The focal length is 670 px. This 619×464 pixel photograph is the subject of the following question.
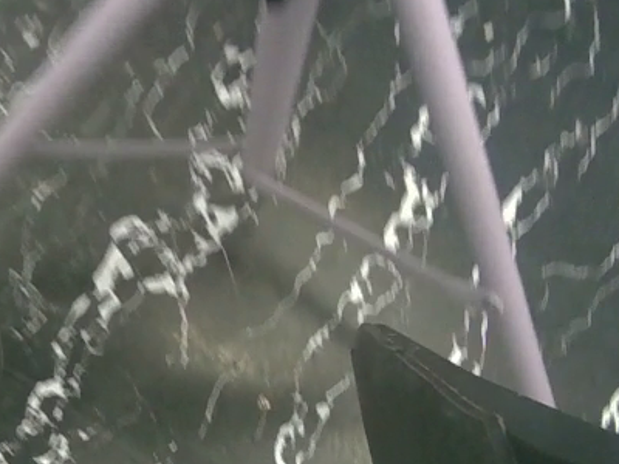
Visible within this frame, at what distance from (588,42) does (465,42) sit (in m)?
0.08

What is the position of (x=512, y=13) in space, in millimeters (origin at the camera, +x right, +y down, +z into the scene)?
(130, -143, 474)

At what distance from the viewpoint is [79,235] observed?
0.38 meters

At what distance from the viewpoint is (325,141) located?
42.2 centimetres

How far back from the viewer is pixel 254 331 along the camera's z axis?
37.6 cm

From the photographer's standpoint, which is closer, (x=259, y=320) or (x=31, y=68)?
(x=259, y=320)

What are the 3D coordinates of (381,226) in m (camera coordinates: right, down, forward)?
(0.040, -0.003, 0.410)

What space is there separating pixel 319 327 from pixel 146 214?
12.0 centimetres

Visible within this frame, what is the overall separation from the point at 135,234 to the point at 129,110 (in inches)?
3.22

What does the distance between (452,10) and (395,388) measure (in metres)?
0.39

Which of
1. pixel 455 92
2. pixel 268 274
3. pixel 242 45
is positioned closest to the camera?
pixel 455 92

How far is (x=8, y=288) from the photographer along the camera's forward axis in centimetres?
36.0

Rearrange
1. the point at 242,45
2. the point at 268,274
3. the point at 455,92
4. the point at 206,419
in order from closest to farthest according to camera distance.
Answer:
the point at 455,92, the point at 206,419, the point at 268,274, the point at 242,45

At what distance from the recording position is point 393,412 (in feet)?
0.41

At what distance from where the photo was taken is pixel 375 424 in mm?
137

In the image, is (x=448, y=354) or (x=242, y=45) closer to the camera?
(x=448, y=354)

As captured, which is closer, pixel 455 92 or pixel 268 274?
pixel 455 92

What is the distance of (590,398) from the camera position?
1.299ft

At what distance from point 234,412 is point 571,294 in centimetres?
20.5

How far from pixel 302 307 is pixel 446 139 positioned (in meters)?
0.18

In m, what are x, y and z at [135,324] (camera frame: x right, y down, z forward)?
(-0.098, 0.052, 0.367)

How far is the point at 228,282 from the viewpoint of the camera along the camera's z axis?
0.38 m

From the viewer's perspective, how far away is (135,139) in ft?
1.32
